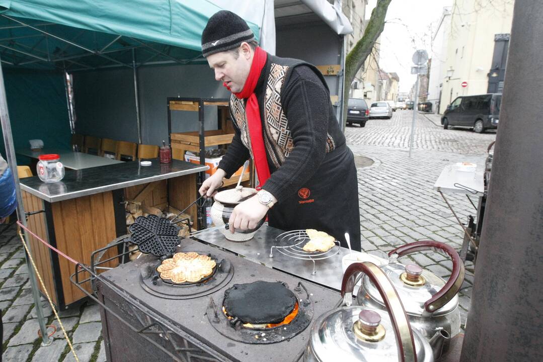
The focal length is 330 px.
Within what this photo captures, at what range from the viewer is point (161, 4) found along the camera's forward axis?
2.83 metres

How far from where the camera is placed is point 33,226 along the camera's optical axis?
2936 millimetres

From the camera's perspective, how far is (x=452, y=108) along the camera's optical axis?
1847 centimetres

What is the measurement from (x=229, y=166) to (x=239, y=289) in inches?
43.9

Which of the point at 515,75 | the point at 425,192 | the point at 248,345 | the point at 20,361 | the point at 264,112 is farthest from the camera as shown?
the point at 425,192

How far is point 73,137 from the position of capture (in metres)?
8.03

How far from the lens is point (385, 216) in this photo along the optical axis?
206 inches

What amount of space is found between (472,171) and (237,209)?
3.26m

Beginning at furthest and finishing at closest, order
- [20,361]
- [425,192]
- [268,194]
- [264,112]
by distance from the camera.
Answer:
[425,192], [20,361], [264,112], [268,194]

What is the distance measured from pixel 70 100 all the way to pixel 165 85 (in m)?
3.93

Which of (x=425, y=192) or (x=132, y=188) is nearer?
(x=132, y=188)

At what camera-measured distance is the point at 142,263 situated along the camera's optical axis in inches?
63.1

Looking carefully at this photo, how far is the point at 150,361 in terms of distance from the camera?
4.66 ft

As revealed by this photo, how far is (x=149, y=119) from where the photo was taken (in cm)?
628

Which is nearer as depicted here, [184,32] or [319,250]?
[319,250]

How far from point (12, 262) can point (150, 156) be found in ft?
8.69

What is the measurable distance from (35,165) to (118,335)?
19.1ft

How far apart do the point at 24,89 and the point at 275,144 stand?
756cm

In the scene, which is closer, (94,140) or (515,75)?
(515,75)

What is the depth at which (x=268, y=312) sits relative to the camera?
1.15m

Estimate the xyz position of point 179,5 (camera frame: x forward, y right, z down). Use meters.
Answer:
(2.97, -0.84, -1.59)

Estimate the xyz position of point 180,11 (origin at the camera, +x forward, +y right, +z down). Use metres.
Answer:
(3.01, -0.83, -1.56)

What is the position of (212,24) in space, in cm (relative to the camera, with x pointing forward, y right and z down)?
(153, -28, -73)
